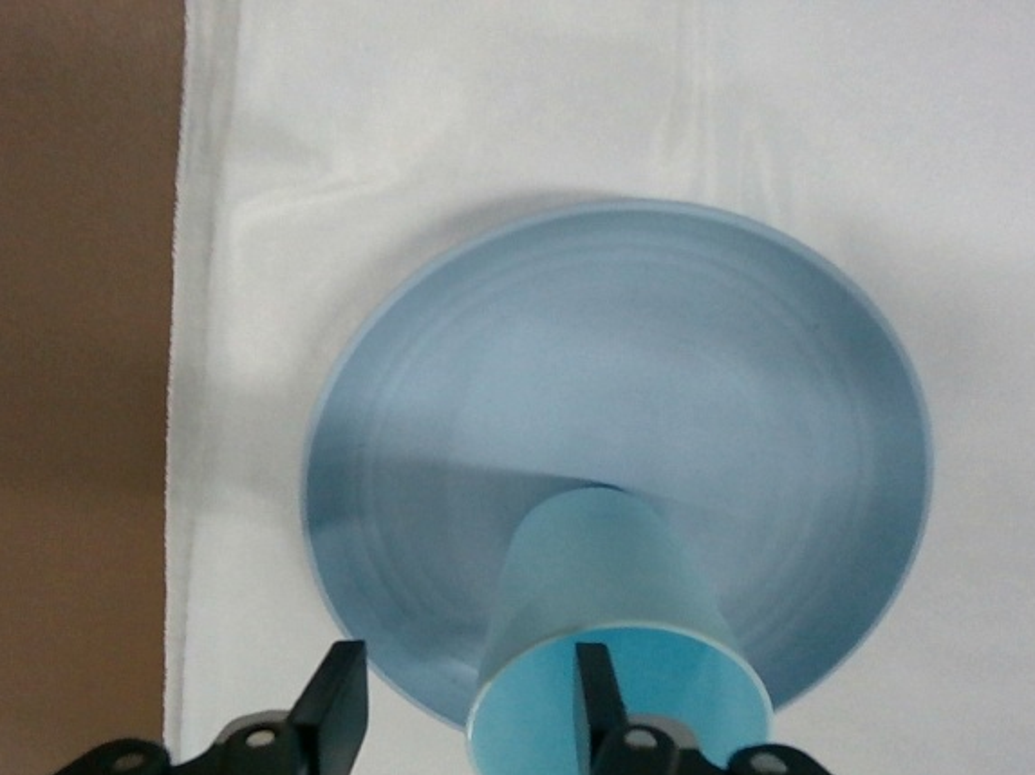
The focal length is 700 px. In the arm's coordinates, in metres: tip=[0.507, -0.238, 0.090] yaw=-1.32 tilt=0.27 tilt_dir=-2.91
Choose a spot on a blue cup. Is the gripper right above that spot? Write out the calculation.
Blue cup: pixel (596, 569)
Going straight down, the gripper lands at: (467, 704)
Error right in the image: about 0.033 m
Error up in the image: about 0.019 m
Image right, in the arm's axes = (cos(yaw), sin(yaw)) = (cos(-1.32), sin(-1.32)) = (0.248, -0.969)
Image up, in the arm's axes = (-sin(yaw), cos(yaw)) = (0.969, 0.248)
Move = error right * image right + error up * image up = 0.033 * (0.248, -0.969) + 0.019 * (0.969, 0.248) = (0.027, -0.027) m
Goal = tip + move = (0.507, -0.238) + (0.027, -0.027) = (0.534, -0.265) m
Distance to move = sqrt(0.027^2 + (-0.027)^2) = 0.038 m
Lined up (within 0.02 m)? 0.038 >= 0.02, so no
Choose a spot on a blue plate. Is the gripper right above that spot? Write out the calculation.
Blue plate: pixel (663, 351)
Going straight down, the gripper lands at: (467, 704)
Error right in the image: about 0.060 m
Error up in the image: about 0.064 m
Image right, in the arm's axes = (cos(yaw), sin(yaw)) = (cos(-1.32), sin(-1.32)) = (0.248, -0.969)
Image up, in the arm's axes = (-sin(yaw), cos(yaw)) = (0.969, 0.248)
Move = error right * image right + error up * image up = 0.060 * (0.248, -0.969) + 0.064 * (0.969, 0.248) = (0.077, -0.042) m
Goal = tip + move = (0.507, -0.238) + (0.077, -0.042) = (0.584, -0.280) m
Distance to move = sqrt(0.077^2 + (-0.042)^2) = 0.088 m
Lined up (within 0.02 m)? 0.088 >= 0.02, so no
